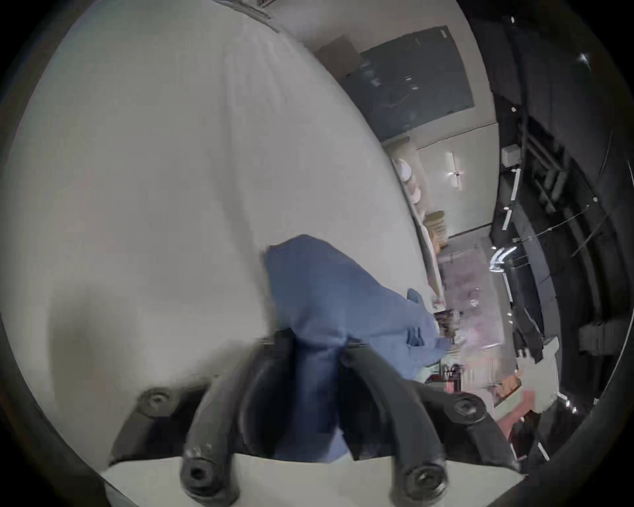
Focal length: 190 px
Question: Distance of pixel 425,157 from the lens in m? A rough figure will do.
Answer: 2.8 meters

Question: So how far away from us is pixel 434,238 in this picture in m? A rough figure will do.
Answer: 4.5 meters

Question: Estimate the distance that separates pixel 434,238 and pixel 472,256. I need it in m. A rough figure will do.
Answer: 2.7 meters

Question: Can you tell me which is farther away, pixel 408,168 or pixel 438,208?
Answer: pixel 438,208

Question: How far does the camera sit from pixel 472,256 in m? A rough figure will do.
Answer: 5.4 meters

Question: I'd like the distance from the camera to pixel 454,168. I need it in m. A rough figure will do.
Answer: 2.8 meters

